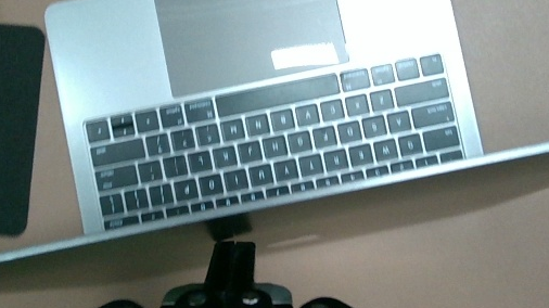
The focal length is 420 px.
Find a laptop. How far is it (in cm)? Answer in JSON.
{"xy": [299, 77], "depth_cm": 31.4}
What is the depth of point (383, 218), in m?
0.31
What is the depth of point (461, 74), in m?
0.31
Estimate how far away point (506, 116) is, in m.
0.32
